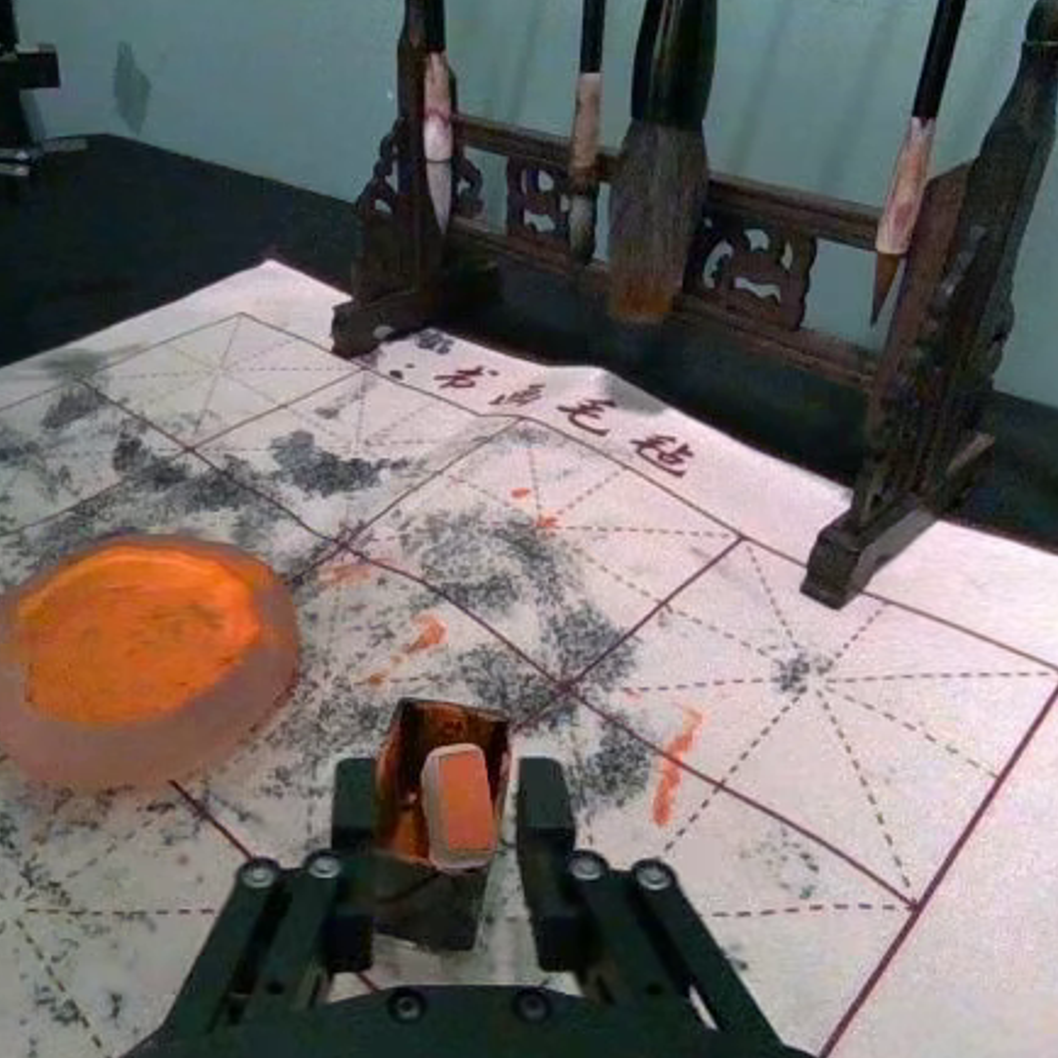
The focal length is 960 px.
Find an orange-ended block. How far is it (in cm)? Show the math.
Pixel: (459, 808)
Edge pixels: (448, 747), (469, 870)
Size in pixels = sqrt((469 - 448)^2 + (870 - 747)^2) = 125 px
Real size: about 2.0 cm
Depth = focal length * real size / size in pixels = 960 * 2.0 / 125 = 15.4 cm
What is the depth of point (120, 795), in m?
0.254
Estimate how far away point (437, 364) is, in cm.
45.0
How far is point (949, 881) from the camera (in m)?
0.219
